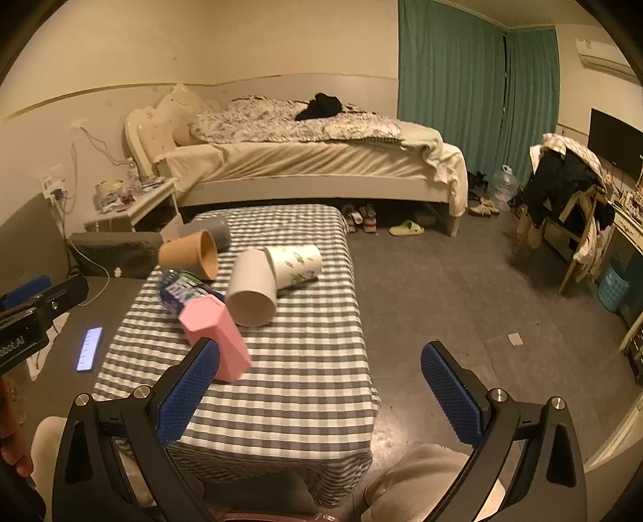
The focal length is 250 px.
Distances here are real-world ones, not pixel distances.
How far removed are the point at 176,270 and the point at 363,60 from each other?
2.865 m

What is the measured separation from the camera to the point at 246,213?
625 mm

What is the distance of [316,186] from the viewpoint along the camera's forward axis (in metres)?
1.350

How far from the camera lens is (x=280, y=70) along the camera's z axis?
2016 millimetres

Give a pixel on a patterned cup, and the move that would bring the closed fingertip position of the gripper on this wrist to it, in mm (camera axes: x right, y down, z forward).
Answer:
(295,265), offset (-39, -43, 240)

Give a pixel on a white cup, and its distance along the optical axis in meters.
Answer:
[253,287], 0.304 meters

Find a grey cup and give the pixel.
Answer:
(209, 229)

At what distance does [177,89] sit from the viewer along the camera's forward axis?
138.9 cm

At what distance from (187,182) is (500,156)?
3.610 m

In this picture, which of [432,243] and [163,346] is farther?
[432,243]

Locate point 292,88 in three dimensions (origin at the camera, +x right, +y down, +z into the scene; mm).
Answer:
(-317, -1976, 2161)

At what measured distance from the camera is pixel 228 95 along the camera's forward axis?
7.070ft

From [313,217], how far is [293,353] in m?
0.373

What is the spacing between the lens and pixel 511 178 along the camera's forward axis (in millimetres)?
1813

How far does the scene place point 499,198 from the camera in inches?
77.02

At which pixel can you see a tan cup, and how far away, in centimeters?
(191, 255), 36.0 centimeters

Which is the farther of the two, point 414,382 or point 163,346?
point 414,382

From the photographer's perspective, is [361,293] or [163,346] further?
[361,293]

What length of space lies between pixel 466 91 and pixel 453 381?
3.447 m

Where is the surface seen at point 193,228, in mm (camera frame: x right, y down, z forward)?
(-252, -81, 438)

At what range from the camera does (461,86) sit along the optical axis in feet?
6.628
